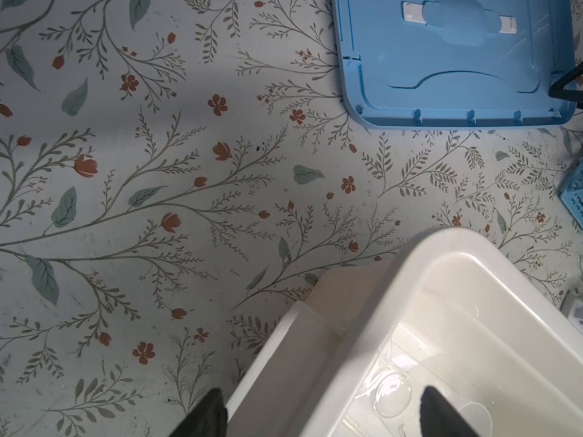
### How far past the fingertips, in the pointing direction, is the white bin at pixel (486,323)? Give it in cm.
about 8.5 centimetres

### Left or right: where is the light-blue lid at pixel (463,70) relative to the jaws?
right

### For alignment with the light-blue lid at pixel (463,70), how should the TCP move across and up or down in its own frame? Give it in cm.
right by 17.3 centimetres, up by 10.7 centimetres

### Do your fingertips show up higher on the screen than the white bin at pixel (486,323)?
no

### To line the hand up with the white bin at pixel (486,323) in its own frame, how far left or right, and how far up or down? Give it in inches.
right by 4.4 inches, down by 1.7 inches

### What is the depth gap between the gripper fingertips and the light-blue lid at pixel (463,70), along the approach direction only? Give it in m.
about 0.324 metres

